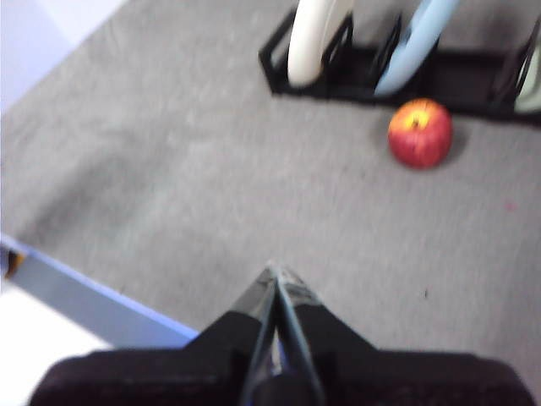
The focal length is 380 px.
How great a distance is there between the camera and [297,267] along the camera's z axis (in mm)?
425

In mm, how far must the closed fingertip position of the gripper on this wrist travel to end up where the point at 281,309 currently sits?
27

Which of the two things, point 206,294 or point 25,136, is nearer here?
point 206,294

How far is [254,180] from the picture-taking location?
51.3 centimetres

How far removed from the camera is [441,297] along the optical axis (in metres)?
0.369

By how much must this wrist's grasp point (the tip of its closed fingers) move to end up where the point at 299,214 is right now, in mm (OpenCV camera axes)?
(27, -10, 330)

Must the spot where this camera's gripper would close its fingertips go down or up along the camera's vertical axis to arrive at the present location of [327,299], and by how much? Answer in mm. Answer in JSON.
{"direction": "down", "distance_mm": 76}

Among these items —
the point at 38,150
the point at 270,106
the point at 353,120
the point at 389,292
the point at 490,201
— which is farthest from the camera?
the point at 38,150

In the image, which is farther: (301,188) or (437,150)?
(301,188)

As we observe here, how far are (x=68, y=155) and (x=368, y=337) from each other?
0.569 meters

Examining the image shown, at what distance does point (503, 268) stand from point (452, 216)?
0.231 feet

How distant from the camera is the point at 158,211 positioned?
529 mm

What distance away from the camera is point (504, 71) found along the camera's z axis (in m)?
0.481

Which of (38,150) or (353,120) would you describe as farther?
(38,150)

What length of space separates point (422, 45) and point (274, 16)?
0.410m

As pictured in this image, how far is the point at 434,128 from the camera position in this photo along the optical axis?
15.99 inches

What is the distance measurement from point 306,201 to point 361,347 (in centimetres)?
39.3

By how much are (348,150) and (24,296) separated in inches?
18.51

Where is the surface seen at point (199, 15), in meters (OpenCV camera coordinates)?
(-0.165, -0.393, 0.808)

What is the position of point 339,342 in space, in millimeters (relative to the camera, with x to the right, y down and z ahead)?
(13, 30, 83)

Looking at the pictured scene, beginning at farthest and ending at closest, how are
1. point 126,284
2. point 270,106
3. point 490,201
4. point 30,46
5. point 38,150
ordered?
point 30,46, point 38,150, point 270,106, point 126,284, point 490,201

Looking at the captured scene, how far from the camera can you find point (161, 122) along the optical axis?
0.638m

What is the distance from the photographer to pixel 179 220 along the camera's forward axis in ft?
1.673

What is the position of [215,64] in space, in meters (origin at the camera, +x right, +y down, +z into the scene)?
(-0.112, -0.247, 0.689)

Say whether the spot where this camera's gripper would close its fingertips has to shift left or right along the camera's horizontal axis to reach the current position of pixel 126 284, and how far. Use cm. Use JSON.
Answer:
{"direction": "left", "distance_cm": 18.7}

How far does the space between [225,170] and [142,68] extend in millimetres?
357

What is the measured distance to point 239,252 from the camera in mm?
456
